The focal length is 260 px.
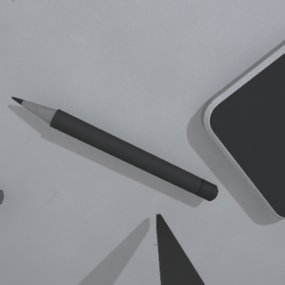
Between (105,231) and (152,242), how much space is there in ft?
0.080

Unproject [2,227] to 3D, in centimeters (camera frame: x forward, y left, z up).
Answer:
(12.6, 6.8, -4.1)

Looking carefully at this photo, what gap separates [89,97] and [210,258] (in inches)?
3.97

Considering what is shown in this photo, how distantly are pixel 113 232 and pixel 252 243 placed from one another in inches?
2.78

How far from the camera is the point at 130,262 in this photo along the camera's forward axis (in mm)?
134

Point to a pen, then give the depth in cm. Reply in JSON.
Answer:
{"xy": [122, 150], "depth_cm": 10.6}

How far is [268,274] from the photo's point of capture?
138 millimetres

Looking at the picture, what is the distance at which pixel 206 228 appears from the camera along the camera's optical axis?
12.8 centimetres

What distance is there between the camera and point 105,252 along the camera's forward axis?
13.2cm

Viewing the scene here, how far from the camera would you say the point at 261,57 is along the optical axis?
0.102m

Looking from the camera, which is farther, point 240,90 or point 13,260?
point 13,260

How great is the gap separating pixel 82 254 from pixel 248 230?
84 mm

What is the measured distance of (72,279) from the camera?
13.7 cm

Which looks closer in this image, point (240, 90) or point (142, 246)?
point (240, 90)

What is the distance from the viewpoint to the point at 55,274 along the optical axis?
0.136 m

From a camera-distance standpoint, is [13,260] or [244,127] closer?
[244,127]

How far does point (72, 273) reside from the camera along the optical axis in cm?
13.6

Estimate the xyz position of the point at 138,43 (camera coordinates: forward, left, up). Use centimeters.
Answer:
(10.0, 0.2, 3.8)
